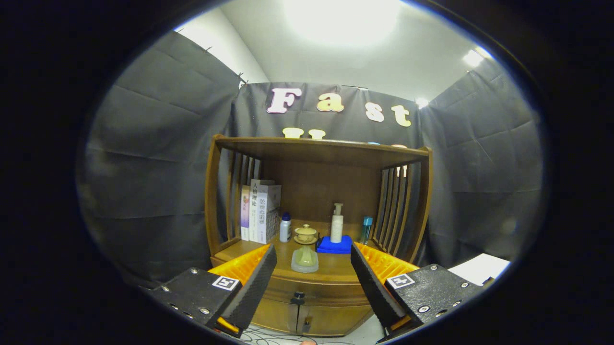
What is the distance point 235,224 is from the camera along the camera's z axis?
498 millimetres

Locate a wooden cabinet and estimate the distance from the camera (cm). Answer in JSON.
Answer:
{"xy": [318, 191], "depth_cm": 68.1}

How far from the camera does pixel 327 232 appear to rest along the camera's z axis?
0.664 m

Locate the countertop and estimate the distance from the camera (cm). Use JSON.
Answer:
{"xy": [335, 266], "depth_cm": 40.2}

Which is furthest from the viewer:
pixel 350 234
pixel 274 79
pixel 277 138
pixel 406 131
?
pixel 274 79

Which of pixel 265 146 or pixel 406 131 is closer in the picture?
pixel 265 146

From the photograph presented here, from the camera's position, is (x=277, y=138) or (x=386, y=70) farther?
(x=386, y=70)

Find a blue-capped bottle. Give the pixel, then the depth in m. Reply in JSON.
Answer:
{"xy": [366, 228], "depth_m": 0.562}

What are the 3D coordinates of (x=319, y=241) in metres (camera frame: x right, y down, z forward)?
(0.030, 0.282, 0.569)

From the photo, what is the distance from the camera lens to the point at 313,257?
1.310 feet

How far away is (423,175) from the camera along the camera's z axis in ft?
1.050

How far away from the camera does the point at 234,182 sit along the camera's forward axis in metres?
0.485

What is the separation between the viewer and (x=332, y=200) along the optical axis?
2.213 ft

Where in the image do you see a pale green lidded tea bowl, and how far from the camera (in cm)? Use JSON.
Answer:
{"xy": [304, 259], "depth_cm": 38.0}

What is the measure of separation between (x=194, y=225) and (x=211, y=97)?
1.116 m

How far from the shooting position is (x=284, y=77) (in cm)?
228.2

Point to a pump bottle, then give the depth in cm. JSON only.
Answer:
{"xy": [337, 224], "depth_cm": 57.9}

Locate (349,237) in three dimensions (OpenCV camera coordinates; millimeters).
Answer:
(159, 285, 606)

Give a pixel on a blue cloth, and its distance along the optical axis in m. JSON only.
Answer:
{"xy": [333, 245], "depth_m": 0.525}

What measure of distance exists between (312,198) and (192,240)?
2.995 feet

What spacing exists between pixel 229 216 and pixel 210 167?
199mm

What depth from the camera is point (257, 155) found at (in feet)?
1.786

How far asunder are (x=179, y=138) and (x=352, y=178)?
1.071 meters
